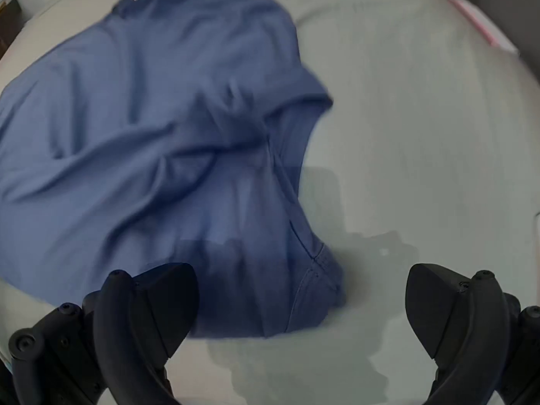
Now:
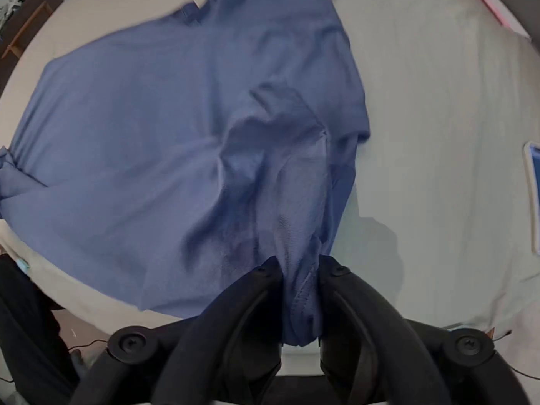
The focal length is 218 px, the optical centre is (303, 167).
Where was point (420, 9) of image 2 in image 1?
[403, 38]
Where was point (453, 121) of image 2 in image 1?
[459, 234]
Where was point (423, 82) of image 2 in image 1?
[420, 180]
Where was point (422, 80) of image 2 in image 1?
[419, 176]
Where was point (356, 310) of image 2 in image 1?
on the gripper
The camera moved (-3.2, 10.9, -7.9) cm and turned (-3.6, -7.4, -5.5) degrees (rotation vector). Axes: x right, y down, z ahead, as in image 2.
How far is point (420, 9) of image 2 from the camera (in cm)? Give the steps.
In image 1: (403, 38)
Lens distortion: too large to triangulate
Estimated depth ~ 27.0 cm
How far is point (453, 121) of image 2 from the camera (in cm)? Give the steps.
In image 1: (459, 234)
Lens distortion: too large to triangulate
Estimated depth ~ 20.4 cm
